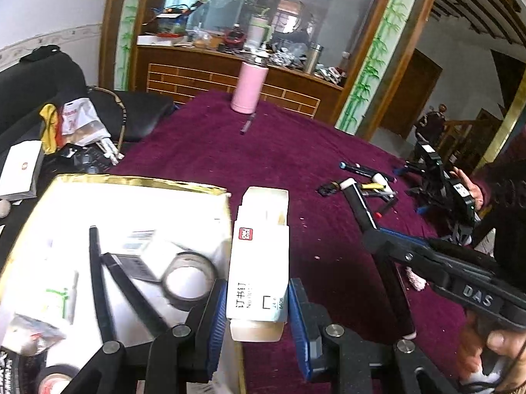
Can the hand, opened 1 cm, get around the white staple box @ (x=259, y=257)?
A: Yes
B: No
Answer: B: No
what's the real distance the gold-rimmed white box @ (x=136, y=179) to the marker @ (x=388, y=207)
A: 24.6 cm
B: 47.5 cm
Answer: B: 47.5 cm
